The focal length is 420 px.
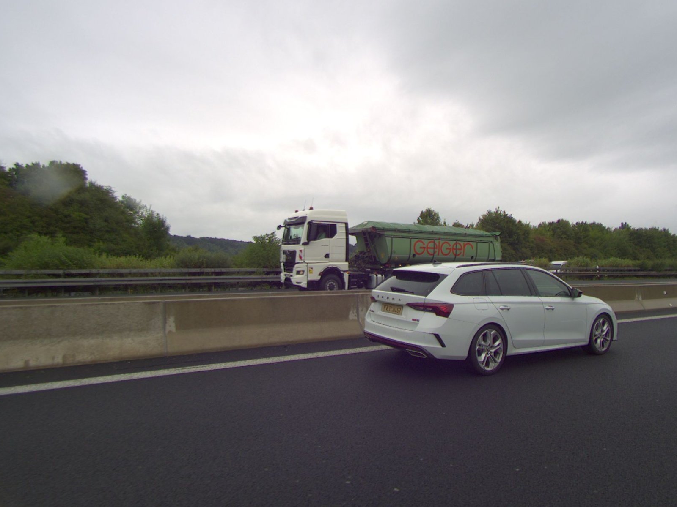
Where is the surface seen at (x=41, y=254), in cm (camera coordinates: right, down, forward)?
(-1322, 3, 1879)

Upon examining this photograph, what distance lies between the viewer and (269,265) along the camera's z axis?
23.7 meters

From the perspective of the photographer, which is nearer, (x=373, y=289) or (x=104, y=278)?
(x=373, y=289)

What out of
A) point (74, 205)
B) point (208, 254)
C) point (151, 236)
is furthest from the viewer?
point (151, 236)

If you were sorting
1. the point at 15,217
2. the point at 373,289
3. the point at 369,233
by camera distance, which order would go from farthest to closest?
the point at 15,217
the point at 369,233
the point at 373,289

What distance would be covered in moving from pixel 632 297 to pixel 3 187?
49000 millimetres

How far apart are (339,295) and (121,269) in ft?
63.5

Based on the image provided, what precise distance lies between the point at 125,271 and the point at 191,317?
1759 cm

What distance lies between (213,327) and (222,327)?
14 centimetres

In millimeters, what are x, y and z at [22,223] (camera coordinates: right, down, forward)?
(-27953, -2578, 37374)

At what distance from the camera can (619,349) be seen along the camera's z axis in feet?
23.1

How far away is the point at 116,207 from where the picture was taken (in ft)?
154

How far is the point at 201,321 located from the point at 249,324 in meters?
0.79

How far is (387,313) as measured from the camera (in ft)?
15.6

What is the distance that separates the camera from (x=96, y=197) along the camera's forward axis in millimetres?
43647

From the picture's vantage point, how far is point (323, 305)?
5180 millimetres

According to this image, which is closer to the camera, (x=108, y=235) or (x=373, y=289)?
(x=373, y=289)

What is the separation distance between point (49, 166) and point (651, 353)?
2132 inches

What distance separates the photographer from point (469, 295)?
17.9 feet

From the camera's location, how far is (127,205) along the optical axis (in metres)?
51.7

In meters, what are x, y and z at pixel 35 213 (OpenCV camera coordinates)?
(-27.67, -3.47, 38.58)

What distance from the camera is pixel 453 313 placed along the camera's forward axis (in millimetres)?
5186

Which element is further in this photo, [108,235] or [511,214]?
[511,214]
